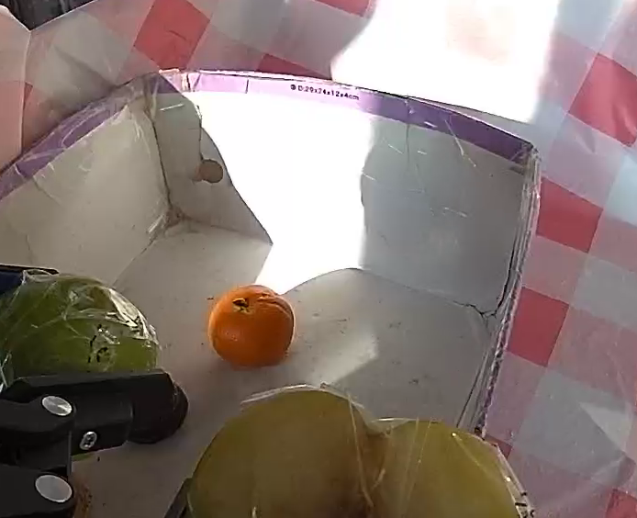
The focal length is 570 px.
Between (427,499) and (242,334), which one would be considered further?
(242,334)

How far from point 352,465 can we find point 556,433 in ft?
0.70

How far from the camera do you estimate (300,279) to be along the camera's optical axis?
35.3 cm

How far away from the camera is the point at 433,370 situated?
0.29 m

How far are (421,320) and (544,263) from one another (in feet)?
0.34

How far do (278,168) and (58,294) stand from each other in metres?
0.21

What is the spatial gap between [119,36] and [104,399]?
0.28 meters

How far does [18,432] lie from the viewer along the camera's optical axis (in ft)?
0.32

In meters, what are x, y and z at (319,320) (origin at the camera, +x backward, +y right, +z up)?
(-0.328, 0.001, -0.036)

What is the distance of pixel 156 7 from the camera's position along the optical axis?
13.73 inches

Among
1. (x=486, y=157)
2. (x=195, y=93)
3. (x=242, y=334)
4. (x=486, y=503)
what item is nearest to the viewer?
(x=486, y=503)

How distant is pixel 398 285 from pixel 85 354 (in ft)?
0.75

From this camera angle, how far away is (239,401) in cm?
29.0

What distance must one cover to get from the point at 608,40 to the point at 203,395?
0.36 m

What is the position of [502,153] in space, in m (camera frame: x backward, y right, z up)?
(-0.255, 0.085, 0.051)

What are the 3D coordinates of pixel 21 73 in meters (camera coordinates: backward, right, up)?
(-0.267, -0.160, 0.107)

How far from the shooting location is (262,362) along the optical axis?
0.967 ft

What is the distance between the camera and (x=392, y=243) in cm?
33.2

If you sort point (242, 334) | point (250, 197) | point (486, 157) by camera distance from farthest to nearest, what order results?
point (250, 197) → point (242, 334) → point (486, 157)

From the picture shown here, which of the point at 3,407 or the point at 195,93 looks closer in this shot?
the point at 3,407

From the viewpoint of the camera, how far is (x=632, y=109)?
36.3 centimetres

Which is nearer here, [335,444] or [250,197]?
[335,444]

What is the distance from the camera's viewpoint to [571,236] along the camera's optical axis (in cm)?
37.6
